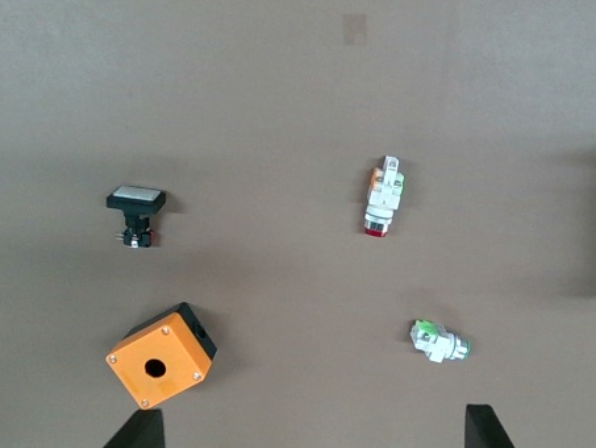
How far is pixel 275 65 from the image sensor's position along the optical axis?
0.518 metres

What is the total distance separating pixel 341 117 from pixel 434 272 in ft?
0.650

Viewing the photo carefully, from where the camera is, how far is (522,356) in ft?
1.884

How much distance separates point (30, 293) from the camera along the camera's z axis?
0.597 m

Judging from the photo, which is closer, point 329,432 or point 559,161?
point 559,161

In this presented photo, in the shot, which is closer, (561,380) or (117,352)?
(117,352)

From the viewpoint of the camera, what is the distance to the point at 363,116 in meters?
0.523

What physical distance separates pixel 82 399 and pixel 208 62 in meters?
0.417

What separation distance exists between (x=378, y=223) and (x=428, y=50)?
181 mm

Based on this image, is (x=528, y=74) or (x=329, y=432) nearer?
(x=528, y=74)

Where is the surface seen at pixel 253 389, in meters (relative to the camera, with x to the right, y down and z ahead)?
(-0.052, 0.195, 0.608)

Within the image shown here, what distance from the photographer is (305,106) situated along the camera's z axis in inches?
20.68

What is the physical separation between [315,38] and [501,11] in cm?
18.8

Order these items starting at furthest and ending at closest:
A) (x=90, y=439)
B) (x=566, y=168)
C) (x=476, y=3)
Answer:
(x=90, y=439) → (x=566, y=168) → (x=476, y=3)

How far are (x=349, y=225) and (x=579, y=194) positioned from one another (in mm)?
253

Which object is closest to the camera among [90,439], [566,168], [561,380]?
[566,168]

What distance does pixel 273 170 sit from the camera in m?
0.544

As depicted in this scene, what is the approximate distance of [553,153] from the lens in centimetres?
51.7

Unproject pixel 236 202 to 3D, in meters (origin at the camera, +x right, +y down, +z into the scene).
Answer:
(-0.065, -0.023, 0.555)

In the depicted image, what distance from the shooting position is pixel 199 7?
51.1 centimetres

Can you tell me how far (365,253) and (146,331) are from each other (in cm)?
24.1

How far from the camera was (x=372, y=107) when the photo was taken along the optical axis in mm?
520

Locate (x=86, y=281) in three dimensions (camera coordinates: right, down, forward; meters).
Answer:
(-0.233, 0.063, 0.589)
